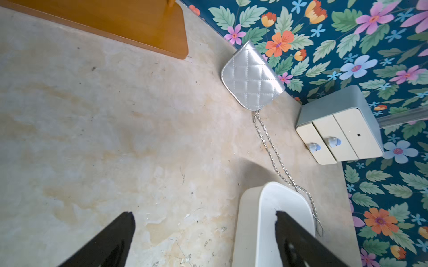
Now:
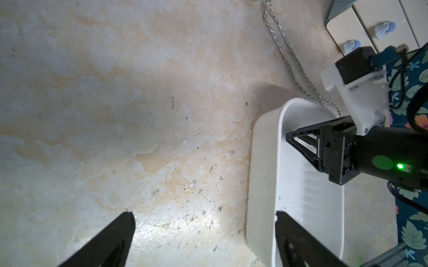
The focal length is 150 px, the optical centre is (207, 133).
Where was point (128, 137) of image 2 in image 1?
[144, 207]
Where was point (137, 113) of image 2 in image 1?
[155, 186]
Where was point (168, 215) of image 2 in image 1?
out of view
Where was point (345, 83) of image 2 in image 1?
moved
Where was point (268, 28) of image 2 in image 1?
[257, 128]
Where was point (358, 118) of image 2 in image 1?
moved
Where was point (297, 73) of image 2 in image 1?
[277, 162]
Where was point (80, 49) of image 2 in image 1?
[127, 133]
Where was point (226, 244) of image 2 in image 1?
out of view
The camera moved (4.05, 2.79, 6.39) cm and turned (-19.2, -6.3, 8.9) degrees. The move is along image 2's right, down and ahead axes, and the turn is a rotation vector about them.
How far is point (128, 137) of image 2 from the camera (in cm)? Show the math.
Same point in image 1: (144, 207)
Lens distortion: small, but non-square pixels can throw off triangulation
Estimated depth ≈ 18.0 cm
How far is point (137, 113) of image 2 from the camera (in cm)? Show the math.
Same point in image 1: (155, 186)
Lens distortion: small
Corrected for the turn = (155, 186) rotated by (19.2, 6.3, -8.9) degrees = (180, 139)
Shift in x = 180 - 137 = 43 px
Pixels from centre = 180 - 207 = -27 px
Depth = (focal length · move right - pixels from centre · move ahead) / shift = (150 · 4.05 - (-27) · 6.39) / 43 = (607.5 - (-172.53)) / 43 = 780.03 / 43 = 18.1 cm
